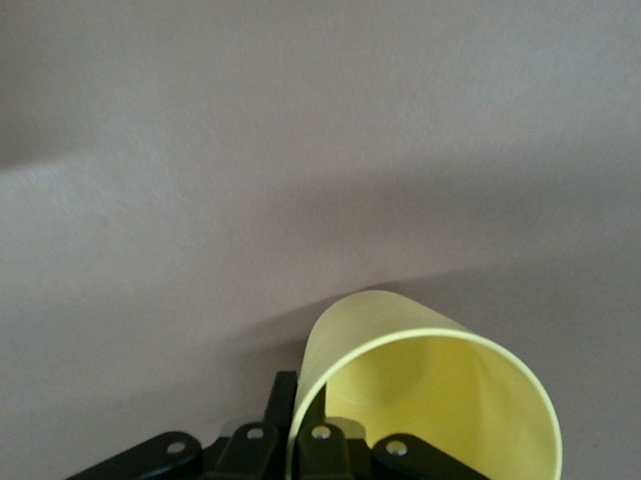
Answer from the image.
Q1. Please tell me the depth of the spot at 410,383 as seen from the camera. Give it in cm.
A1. 20.8 cm.

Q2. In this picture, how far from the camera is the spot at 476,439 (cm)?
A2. 16.5 cm.

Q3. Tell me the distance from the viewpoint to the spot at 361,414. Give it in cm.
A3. 20.6 cm.

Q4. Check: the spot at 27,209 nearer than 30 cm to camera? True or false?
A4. True.

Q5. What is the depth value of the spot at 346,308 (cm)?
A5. 18.3 cm.

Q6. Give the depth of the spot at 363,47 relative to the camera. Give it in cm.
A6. 19.4 cm.

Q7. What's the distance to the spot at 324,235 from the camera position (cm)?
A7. 20.1 cm.

